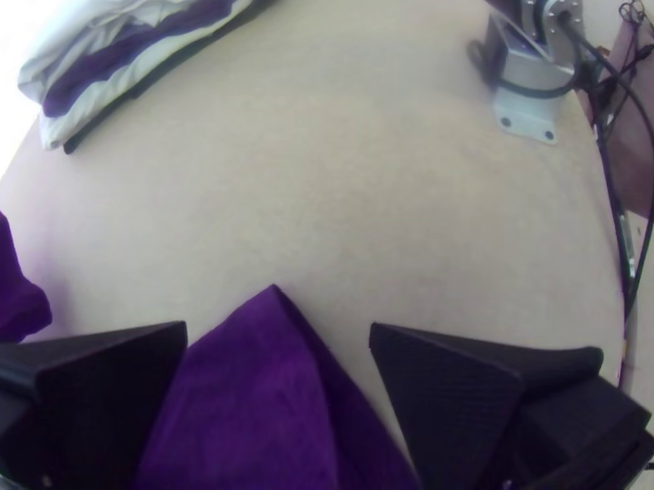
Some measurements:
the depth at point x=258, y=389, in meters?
0.146m
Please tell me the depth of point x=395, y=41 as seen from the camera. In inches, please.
9.6in
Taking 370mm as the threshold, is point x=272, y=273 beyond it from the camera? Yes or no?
No
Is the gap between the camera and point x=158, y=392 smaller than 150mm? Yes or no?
Yes
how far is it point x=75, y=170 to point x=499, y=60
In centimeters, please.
40.1cm
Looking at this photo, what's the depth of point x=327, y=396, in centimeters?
14.4cm
